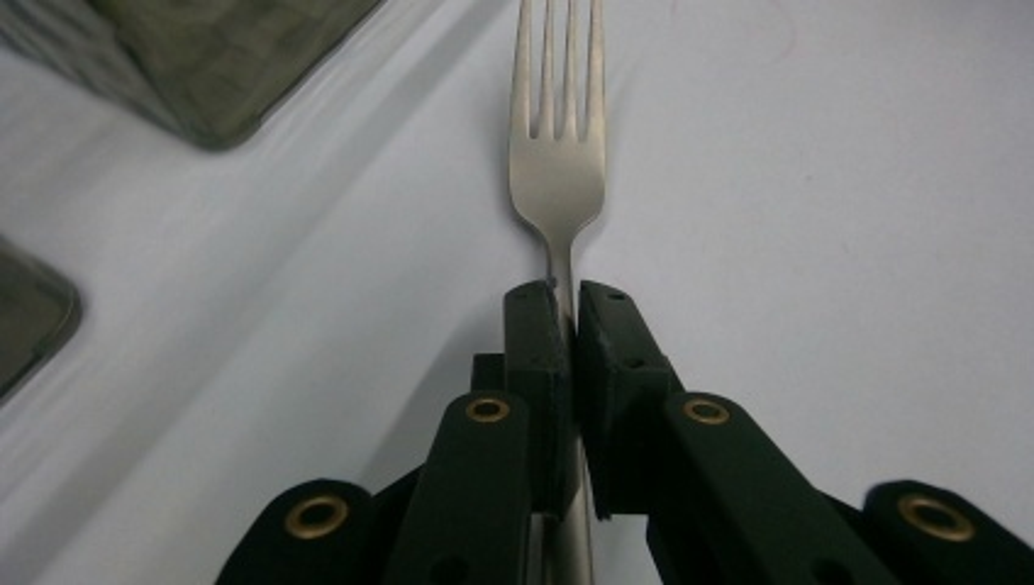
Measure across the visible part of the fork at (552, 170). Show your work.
Real size ≈ 2.2 cm
Edge pixels: (510, 170), (603, 170)
Apparent size = 603 - 510 = 93 px
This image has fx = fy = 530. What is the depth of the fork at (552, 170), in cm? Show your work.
Distance from the camera = focal length * real size / apparent size = 530 * 2.2 / 93 = 12.5 cm
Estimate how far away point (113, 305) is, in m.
0.12
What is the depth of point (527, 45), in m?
0.14
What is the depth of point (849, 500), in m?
0.11
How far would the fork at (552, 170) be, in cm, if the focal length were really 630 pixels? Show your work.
Distance from the camera = focal length * real size / apparent size = 630 * 2.2 / 93 = 14.9 cm
